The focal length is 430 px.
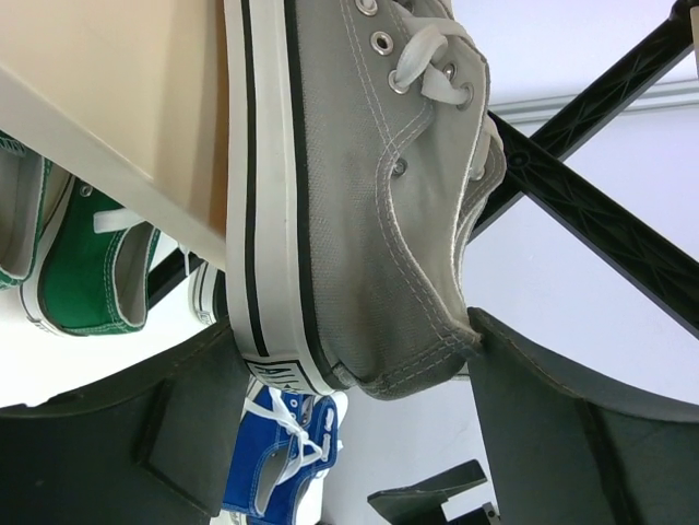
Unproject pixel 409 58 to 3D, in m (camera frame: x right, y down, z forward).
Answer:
(0.017, -0.065, 0.135)

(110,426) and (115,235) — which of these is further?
(115,235)

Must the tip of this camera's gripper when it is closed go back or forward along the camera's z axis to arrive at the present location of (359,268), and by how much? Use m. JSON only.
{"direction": "back", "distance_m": 0.024}

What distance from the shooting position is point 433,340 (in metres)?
0.121

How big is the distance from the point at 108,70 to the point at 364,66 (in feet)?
0.236

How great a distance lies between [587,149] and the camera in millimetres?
677

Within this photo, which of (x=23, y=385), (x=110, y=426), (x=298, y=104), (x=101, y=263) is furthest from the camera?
(x=23, y=385)

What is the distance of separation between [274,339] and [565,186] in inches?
8.04

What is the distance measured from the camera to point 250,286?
0.122 m

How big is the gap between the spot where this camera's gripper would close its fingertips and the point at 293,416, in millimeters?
400

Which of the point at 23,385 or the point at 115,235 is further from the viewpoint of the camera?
the point at 23,385

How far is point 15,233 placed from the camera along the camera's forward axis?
210 millimetres

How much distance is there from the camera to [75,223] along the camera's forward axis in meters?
0.265

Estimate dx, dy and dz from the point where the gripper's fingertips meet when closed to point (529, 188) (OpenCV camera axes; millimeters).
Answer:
(103, -64, 105)

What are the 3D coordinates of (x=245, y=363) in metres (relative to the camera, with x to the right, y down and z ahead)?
(-0.035, 0.032, 0.134)

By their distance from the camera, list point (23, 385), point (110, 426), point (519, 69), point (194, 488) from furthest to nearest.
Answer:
point (519, 69) > point (23, 385) > point (194, 488) > point (110, 426)

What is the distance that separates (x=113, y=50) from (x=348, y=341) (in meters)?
0.101

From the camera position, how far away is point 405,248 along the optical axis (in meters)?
0.122

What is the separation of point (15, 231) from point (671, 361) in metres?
0.740

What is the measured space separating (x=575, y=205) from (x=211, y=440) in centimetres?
22.4

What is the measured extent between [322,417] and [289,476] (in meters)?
0.107

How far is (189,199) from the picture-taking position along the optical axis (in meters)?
0.134

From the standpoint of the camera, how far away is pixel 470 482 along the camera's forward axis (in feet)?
1.268

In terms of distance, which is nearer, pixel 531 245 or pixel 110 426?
pixel 110 426

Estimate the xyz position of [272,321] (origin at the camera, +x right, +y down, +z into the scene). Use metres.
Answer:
(-0.023, 0.016, 0.121)

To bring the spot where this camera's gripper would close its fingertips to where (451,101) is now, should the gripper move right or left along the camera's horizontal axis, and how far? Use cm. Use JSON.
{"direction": "right", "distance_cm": 3.1}

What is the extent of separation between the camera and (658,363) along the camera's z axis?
599 mm
